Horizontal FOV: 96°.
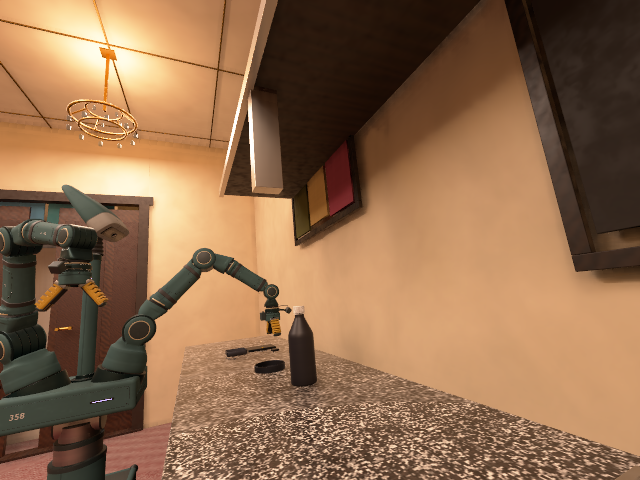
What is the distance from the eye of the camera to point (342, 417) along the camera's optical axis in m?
0.578

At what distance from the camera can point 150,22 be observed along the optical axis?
83.53 inches

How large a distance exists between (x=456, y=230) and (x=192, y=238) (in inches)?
128.91

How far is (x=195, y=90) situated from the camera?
9.267 ft

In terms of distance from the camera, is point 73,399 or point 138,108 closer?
point 73,399

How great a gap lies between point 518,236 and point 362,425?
60.3 cm

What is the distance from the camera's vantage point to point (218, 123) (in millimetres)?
3368

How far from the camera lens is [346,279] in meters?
1.581

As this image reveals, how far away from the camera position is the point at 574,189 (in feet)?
1.975

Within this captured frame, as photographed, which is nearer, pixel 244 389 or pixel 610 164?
pixel 610 164

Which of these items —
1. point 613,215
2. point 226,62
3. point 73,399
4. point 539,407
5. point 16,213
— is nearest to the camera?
point 613,215

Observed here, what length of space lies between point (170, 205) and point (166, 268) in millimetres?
771

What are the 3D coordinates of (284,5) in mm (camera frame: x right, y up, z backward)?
(-97, 642, -784)

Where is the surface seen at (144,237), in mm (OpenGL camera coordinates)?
(-2011, 29, -3282)

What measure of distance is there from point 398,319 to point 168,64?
9.219 feet

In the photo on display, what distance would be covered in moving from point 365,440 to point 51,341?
3661 mm

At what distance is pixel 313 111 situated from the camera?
1242 mm

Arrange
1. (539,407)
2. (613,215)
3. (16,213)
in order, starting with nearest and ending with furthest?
(613,215) < (539,407) < (16,213)

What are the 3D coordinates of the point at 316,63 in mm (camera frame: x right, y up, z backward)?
(-12, 609, -988)

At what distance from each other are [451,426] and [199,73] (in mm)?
3117

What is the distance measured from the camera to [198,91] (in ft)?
9.322

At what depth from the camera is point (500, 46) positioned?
789 millimetres

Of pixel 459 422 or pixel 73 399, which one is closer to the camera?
pixel 459 422
